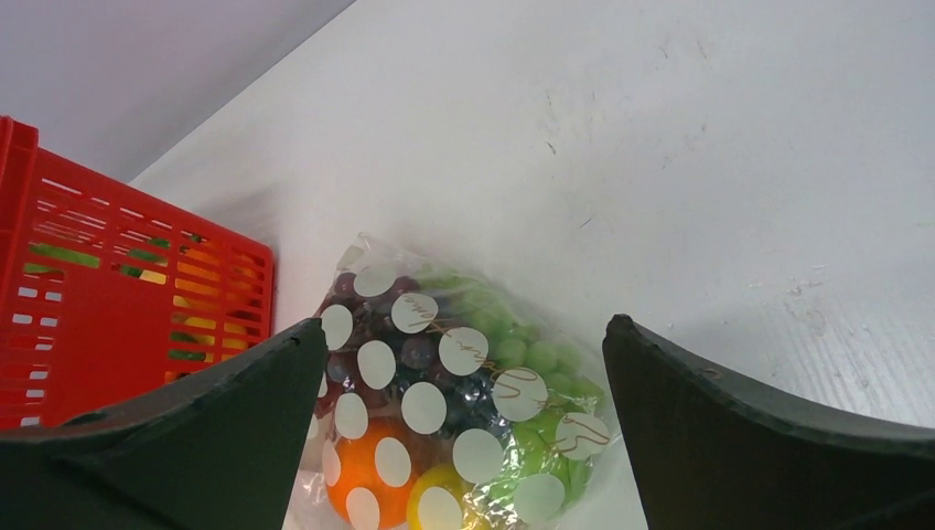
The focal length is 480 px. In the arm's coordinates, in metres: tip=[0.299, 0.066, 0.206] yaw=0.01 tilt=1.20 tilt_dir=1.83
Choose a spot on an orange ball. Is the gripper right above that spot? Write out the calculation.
Orange ball: pixel (372, 475)
Spot straight below the gripper: (623, 360)
Error right in the image ~ -0.137 m
Error up in the image ~ -0.071 m
Image right, in the arm's axes = (cos(yaw), sin(yaw)) = (cos(0.01), sin(0.01)) = (1.000, 0.010)
Image up, in the arm's axes = (-sin(yaw), cos(yaw)) = (-0.010, 1.000)
Move = error right * image right + error up * image up = -0.137 * (1.000, 0.010) + (-0.071) * (-0.010, 1.000) = (-0.136, -0.072) m
New position = tip + move = (0.299, 0.066) + (-0.136, -0.072) = (0.163, -0.006) m
Distance to move = sqrt((-0.136)**2 + (-0.072)**2) = 0.154 m
Lined up (within 0.02 m)? 0.154 >= 0.02, so no
